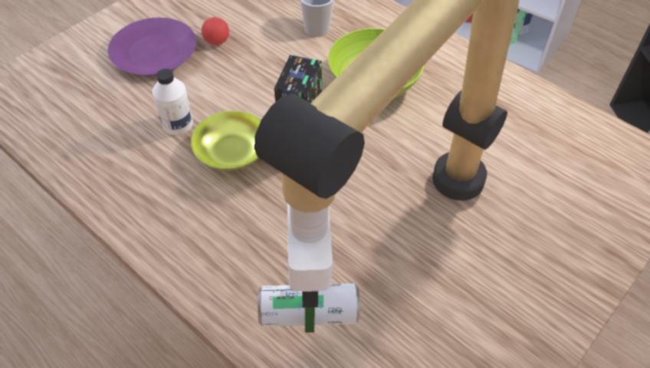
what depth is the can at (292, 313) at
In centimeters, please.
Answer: 82.8
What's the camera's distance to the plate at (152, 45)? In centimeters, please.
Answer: 141.5
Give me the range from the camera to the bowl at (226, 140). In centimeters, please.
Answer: 124.2
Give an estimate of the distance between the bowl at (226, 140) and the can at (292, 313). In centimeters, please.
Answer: 50.7
